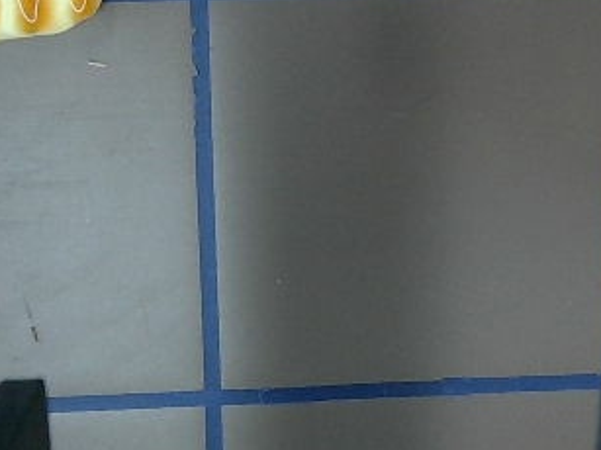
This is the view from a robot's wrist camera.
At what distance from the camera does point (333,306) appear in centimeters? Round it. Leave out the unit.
54
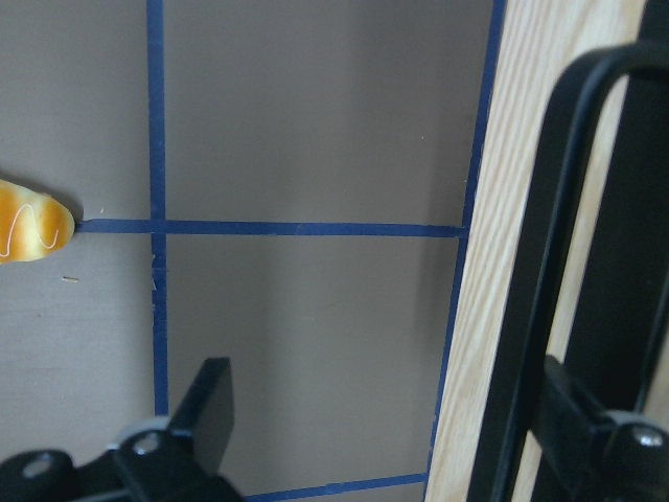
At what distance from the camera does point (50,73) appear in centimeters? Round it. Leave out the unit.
30
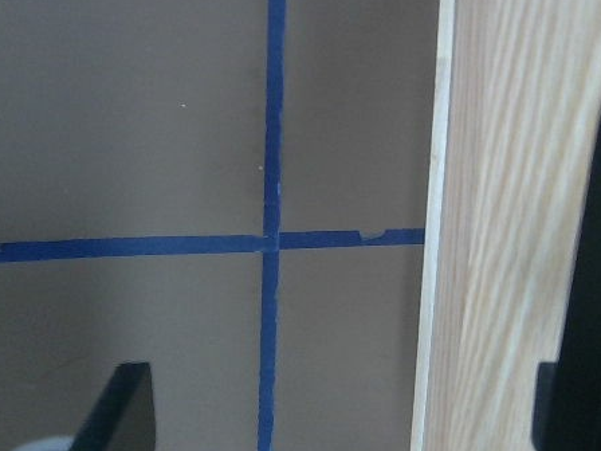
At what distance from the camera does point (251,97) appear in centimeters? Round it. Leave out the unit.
33
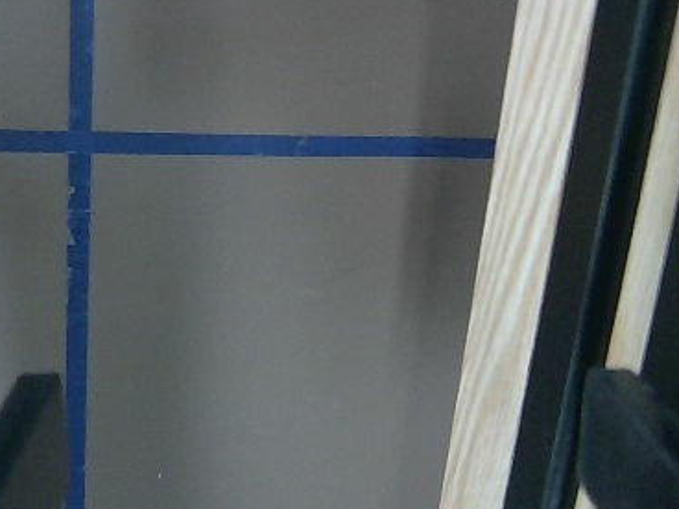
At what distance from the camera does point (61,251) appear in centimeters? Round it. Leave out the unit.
37
